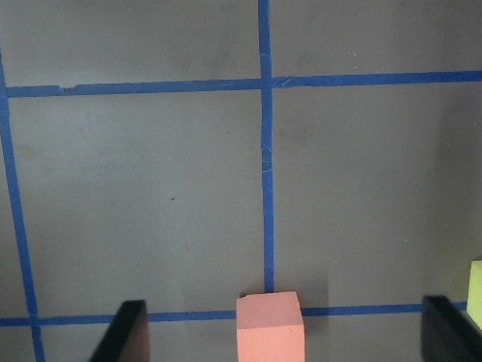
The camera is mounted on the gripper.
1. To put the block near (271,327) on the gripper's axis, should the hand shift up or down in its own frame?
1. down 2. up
1
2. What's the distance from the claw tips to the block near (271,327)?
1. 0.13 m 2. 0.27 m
2
